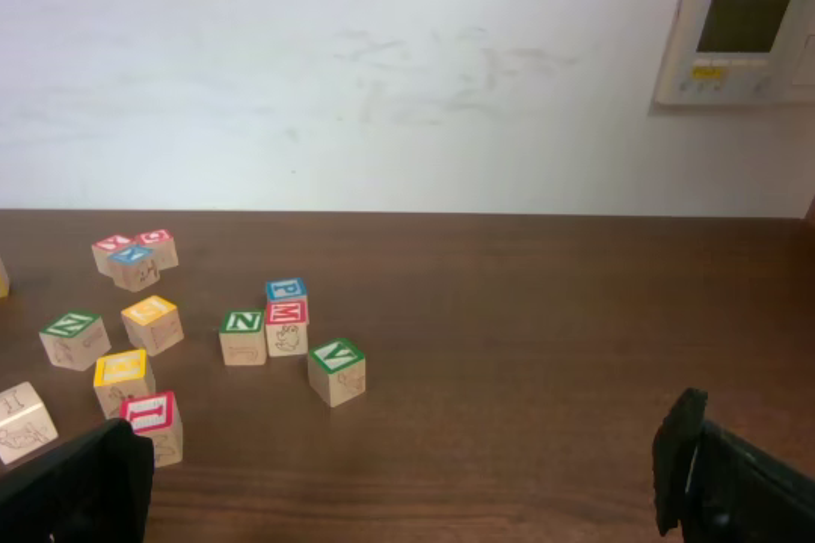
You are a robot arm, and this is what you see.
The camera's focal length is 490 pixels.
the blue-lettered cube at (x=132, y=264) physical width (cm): 4
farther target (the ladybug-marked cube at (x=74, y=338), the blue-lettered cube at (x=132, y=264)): blue-lettered cube
